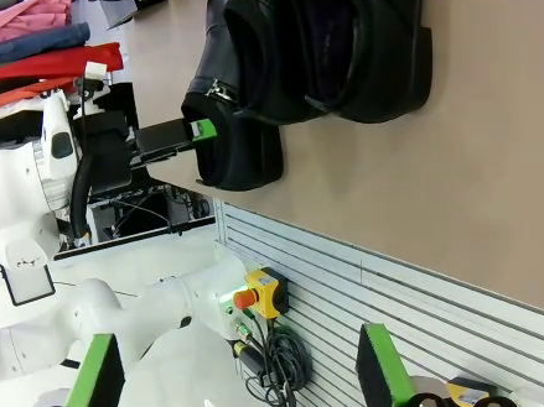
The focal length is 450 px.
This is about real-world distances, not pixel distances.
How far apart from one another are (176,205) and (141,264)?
7.837 ft

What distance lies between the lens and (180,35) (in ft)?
2.42

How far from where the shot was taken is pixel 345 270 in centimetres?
72.5

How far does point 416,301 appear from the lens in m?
0.60

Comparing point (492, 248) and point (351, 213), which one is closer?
point (492, 248)

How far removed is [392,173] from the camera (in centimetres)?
41.4

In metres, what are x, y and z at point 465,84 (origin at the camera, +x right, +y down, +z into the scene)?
(0.152, -0.092, 0.321)

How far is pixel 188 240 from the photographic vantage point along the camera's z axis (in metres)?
1.34

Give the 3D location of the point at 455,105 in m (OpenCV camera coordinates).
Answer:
(0.147, -0.078, 0.334)

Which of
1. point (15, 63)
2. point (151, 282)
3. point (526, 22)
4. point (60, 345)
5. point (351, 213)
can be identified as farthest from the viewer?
point (15, 63)

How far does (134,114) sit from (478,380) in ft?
6.11

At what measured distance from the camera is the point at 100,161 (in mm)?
482

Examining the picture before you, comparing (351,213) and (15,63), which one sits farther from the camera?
(15,63)

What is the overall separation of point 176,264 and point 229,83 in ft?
2.88

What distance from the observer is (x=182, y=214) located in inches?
140.13

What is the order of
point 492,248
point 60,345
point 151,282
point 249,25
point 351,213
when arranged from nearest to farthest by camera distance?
point 492,248 < point 249,25 < point 351,213 < point 60,345 < point 151,282

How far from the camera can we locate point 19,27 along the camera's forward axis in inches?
67.56

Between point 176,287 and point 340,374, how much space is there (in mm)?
394

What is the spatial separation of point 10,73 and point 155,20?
1250mm

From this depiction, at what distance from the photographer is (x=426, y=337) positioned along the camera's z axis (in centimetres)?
59.1

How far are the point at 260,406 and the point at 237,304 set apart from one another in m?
0.48

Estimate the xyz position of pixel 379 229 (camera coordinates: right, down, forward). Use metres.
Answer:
(0.109, 0.026, 0.443)

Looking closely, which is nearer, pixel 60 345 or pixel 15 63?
pixel 60 345
